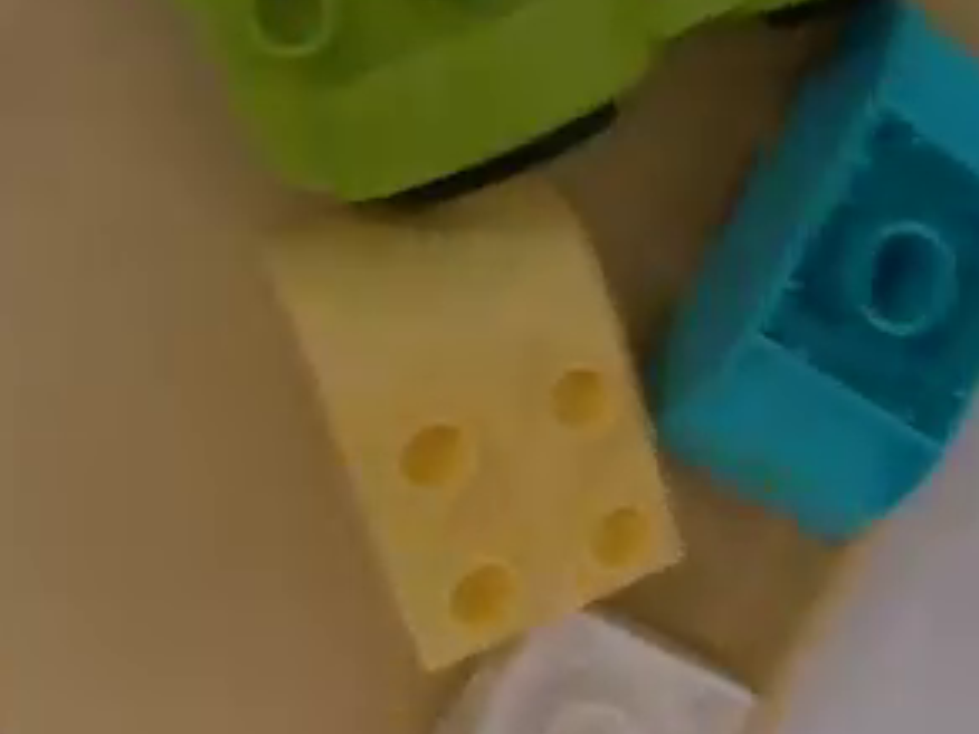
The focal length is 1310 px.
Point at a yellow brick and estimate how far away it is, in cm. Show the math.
Pixel: (457, 323)
Endpoints: (344, 457), (624, 353)
Size in pixels = sqrt((624 - 344)**2 + (457 - 353)**2) = 299 px
Real size ~ 3.1 cm
Depth = focal length * real size / size in pixels = 1310 * 3.1 / 299 = 13.6 cm
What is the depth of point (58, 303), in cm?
14.0
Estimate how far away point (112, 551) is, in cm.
14.6
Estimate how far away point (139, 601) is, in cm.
14.8
